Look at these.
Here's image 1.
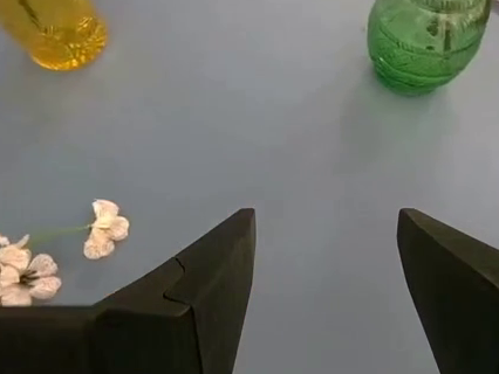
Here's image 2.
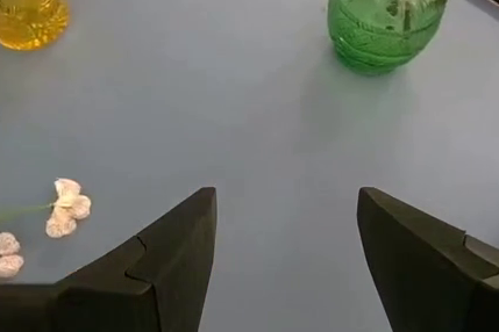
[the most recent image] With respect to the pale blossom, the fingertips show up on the right side of the frame.
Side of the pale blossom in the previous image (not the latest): left.
